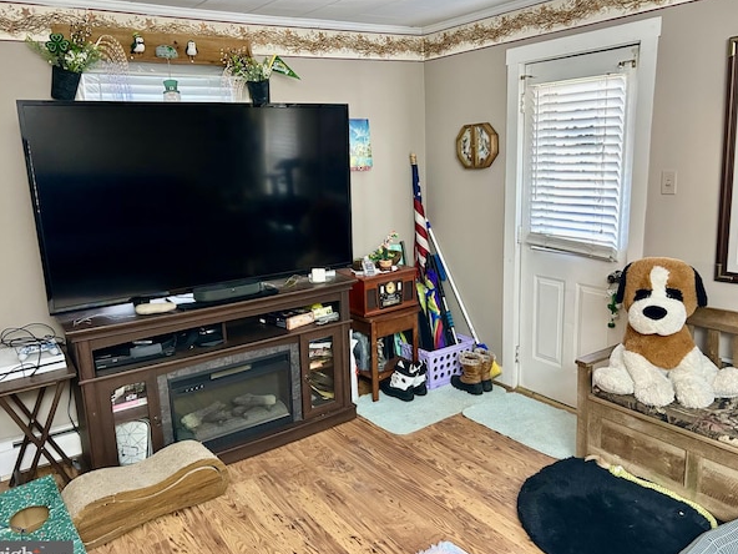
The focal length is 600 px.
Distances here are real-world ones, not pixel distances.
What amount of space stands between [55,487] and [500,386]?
262cm

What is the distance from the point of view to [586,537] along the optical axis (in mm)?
2345

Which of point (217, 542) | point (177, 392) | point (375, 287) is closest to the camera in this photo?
point (217, 542)

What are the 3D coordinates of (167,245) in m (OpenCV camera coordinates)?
(-0.97, -0.15, 2.87)

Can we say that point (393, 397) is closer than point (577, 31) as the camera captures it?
No

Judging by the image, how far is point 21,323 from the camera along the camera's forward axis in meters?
2.97

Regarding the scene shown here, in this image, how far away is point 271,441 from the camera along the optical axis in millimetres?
3185

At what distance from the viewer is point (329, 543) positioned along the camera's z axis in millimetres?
2429

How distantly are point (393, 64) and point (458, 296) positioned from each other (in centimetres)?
165

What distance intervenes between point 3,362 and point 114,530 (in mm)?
896

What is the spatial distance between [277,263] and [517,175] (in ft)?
5.11

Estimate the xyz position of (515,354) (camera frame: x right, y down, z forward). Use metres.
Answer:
(0.95, 0.51, 3.87)

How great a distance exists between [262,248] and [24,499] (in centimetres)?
152

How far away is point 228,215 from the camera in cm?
302

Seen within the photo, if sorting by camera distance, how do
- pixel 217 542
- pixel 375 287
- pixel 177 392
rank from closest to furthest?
pixel 217 542 < pixel 177 392 < pixel 375 287

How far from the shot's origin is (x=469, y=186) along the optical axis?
3.96 m

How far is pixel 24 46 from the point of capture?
2.80m

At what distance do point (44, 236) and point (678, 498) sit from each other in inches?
115

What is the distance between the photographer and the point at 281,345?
317cm

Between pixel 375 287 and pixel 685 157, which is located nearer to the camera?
pixel 685 157

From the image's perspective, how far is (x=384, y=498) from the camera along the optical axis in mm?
2719

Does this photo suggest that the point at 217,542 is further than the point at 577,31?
No

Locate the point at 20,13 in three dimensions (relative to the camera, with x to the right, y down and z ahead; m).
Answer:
(-1.61, -1.22, 2.76)
